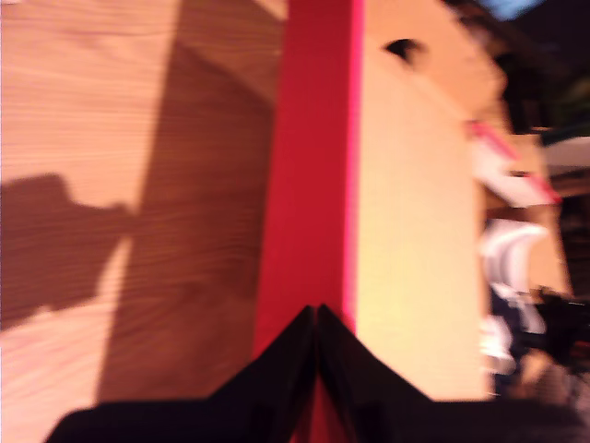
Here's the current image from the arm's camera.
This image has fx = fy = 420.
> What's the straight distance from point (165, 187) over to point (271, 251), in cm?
The distance separating point (165, 187) and point (271, 251) is roughly 14.9 centimetres.
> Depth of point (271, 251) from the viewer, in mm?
From where the picture was taken, point (271, 251) is about 161 millimetres away.
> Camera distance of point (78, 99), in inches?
Measured from the camera, point (78, 99) is 9.9 inches away.
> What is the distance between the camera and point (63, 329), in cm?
Point (63, 329) appears at a camera distance of 22.9 centimetres.
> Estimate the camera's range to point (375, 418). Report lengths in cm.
The camera is separated from point (375, 418) by 6.0 centimetres.
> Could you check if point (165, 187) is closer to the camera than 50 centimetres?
yes
